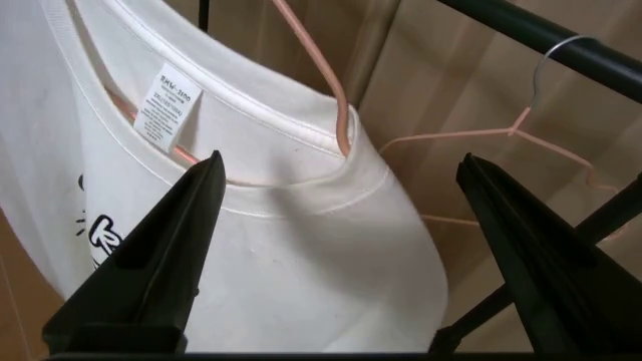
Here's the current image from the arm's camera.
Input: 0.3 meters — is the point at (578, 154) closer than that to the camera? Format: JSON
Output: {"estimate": false}
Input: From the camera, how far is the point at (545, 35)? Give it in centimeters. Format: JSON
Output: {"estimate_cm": 25.1}
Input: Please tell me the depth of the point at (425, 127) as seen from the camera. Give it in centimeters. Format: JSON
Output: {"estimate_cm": 61.0}
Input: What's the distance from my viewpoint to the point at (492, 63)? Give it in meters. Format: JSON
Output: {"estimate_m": 0.485}
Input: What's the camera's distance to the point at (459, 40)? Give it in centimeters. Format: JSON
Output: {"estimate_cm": 51.5}
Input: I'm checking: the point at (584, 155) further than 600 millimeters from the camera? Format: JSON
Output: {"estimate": false}
